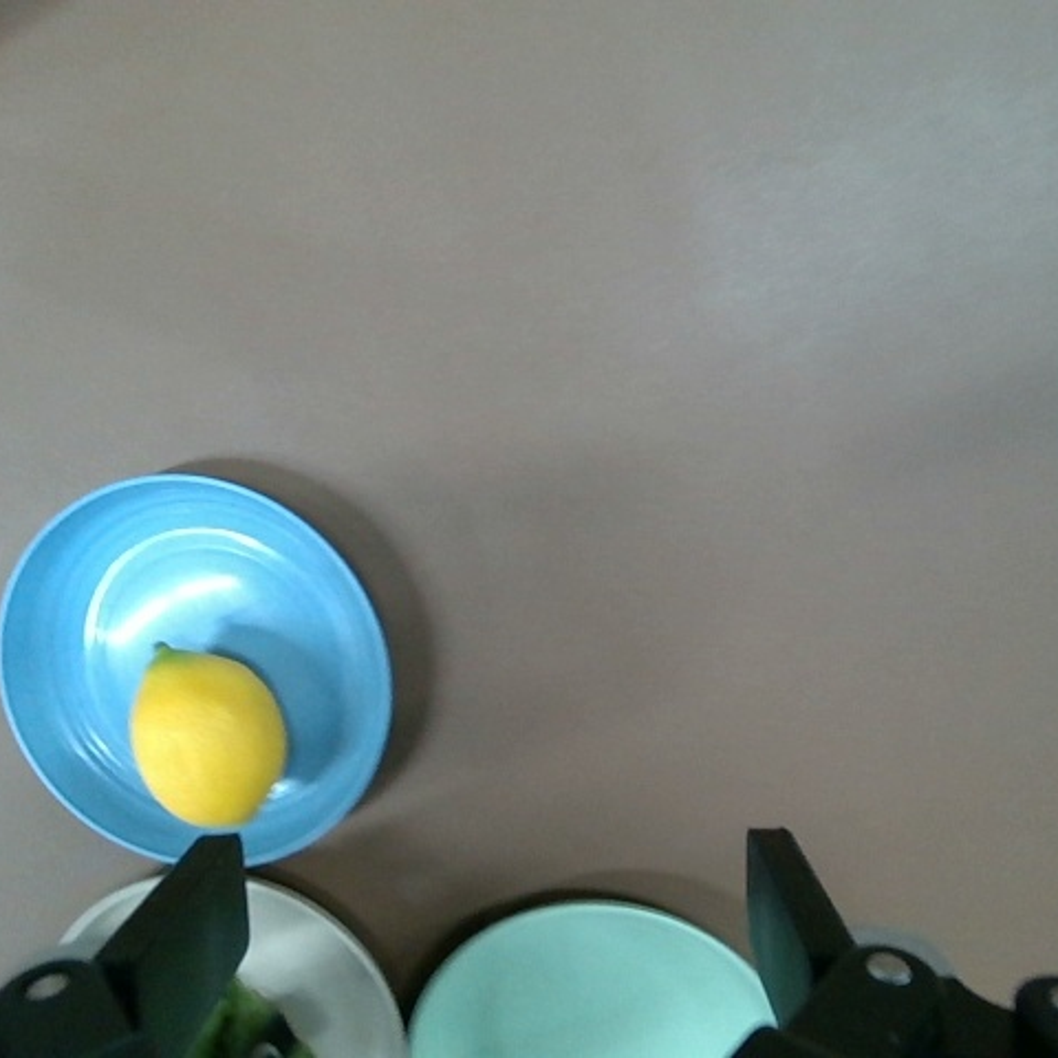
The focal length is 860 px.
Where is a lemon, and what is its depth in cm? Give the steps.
Pixel: (208, 739)
Endpoints: (181, 817), (233, 663)
Size in pixels = √((233 − 181)² + (817 − 663)²) = 163 px
True size ≈ 7.3 cm
Depth = focal length × true size / size in pixels = 860 × 7.3 / 163 = 38.5 cm
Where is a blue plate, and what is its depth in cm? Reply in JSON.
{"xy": [67, 598], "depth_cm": 42.2}
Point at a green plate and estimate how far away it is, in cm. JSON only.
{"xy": [594, 995], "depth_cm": 44.2}
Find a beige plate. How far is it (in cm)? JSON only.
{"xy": [318, 970], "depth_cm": 44.8}
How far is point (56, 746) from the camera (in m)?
0.435
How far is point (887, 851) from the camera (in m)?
0.421
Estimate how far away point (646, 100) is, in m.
0.365
